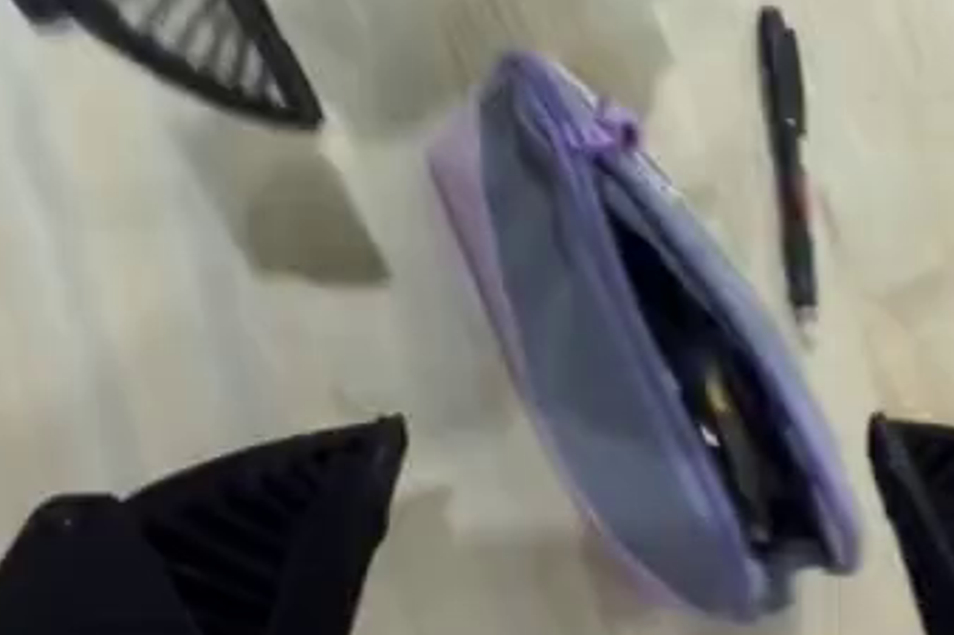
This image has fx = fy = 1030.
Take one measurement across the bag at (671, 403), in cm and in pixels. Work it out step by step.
Real size ≈ 21.9 cm
Edge pixels: (491, 82), (784, 604)
Size in pixels = √((784 - 491)² + (604 - 82)²) = 599 px
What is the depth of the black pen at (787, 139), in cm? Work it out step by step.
Real size ≈ 13.2 cm
Edge pixels: (775, 8), (806, 323)
Size in pixels = √((806 - 775)² + (323 - 8)²) = 317 px
Distance = focal length × real size / size in pixels = 1030 × 13.2 / 317 = 42.9 cm
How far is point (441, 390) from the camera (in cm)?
40.2
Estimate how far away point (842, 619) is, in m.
0.423
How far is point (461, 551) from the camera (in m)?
0.398
